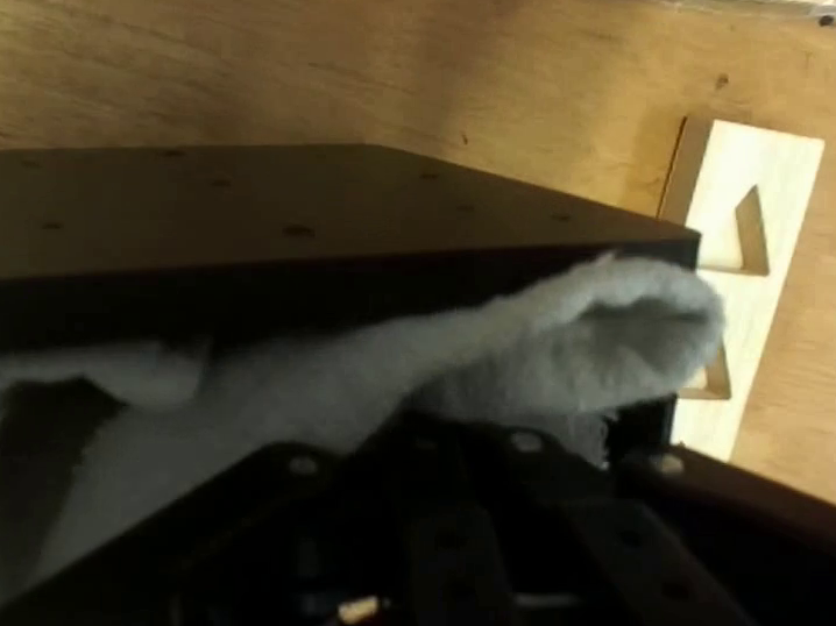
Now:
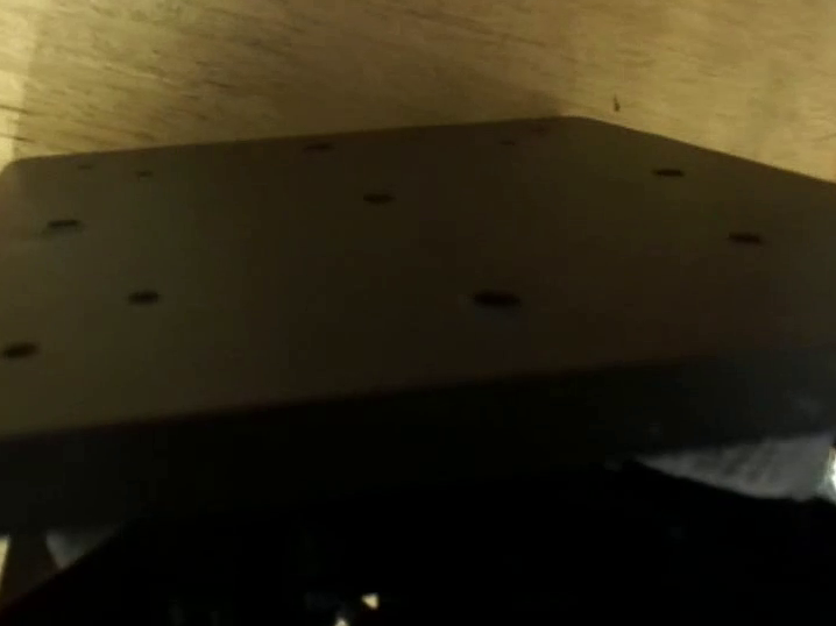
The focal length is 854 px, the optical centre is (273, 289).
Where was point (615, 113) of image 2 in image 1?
[463, 145]
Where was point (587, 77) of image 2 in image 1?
[442, 117]
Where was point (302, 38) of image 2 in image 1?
[229, 82]
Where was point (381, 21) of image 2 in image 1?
[290, 70]
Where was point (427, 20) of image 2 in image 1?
[325, 70]
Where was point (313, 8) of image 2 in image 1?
[238, 58]
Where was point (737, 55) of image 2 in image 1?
[549, 103]
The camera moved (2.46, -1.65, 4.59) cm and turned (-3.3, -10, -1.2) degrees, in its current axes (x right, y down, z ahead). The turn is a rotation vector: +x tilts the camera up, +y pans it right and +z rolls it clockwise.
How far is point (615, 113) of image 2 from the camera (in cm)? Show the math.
Same point in image 1: (463, 145)
Lens distortion: small
Corrected for the turn = (463, 145) rotated by (3.3, 10, 1.2) degrees = (635, 90)
Parallax in y = 90 − 113 = -23 px
Pixels from centre = 90 − 289 = -199 px
Depth = (focal length × move down − pixels from centre × move ahead) ÷ parallax = (854 × (-1.65) − (-199) × 4.59) ÷ (-23) = (-1409.1 − (-913.41)) ÷ (-23) = -495.69 ÷ (-23) = 21.6 cm
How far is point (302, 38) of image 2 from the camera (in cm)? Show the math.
Same point in image 1: (229, 82)
Lens distortion: small
Corrected for the turn = (229, 82) rotated by (3.3, 10, 1.2) degrees = (384, 28)
Parallax in x = 384 − 302 = 82 px
Pixels from centre = 384 − 273 = 111 px
Depth = (focal length × move right − pixels from centre × move ahead) ÷ parallax = (854 × 2.46 − 111 × 4.59) ÷ 82 = (2100.84 − 509.49) ÷ 82 = 1591.35 ÷ 82 = 19.4 cm
